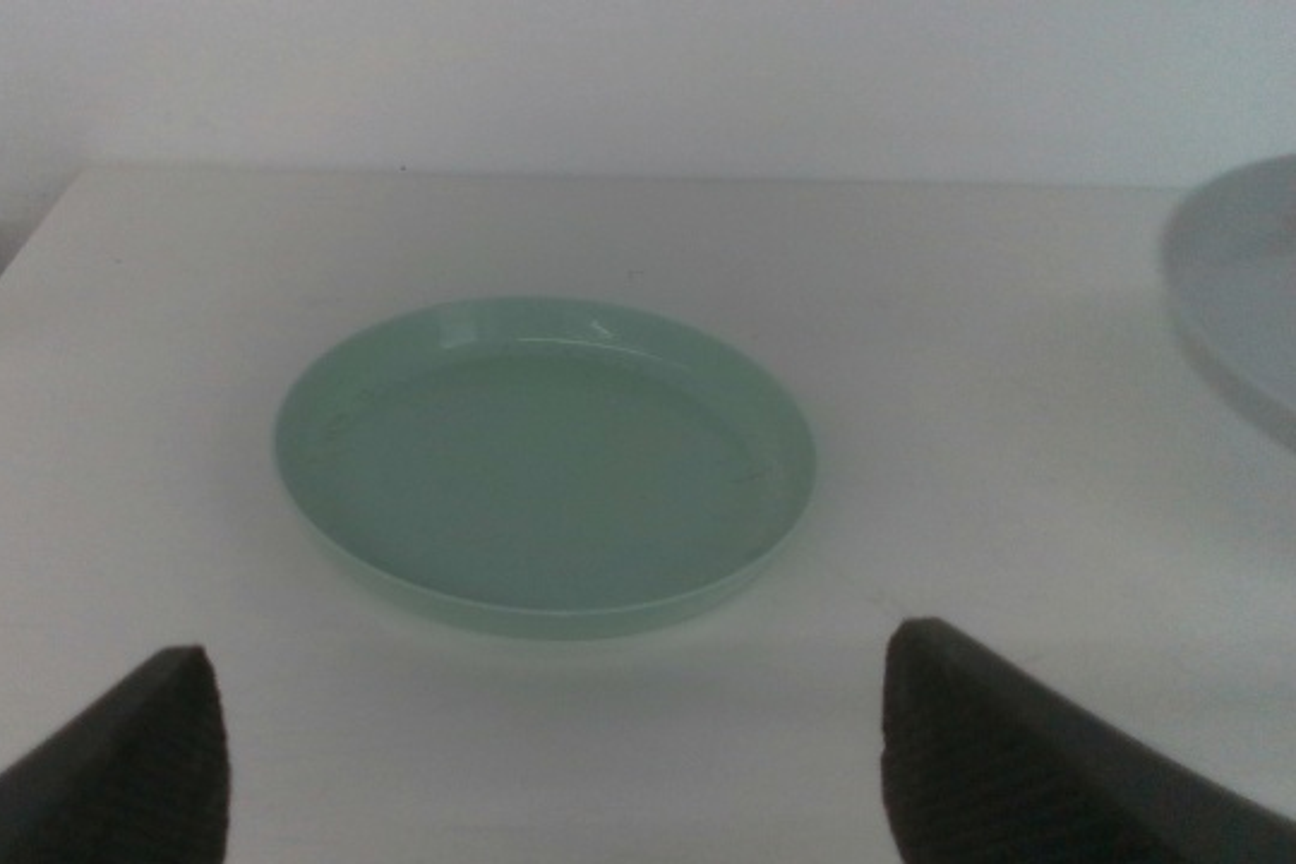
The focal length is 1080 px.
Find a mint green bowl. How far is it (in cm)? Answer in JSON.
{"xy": [546, 464], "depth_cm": 38.0}
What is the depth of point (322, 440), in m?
0.382
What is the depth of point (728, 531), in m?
0.350
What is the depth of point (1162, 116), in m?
0.598
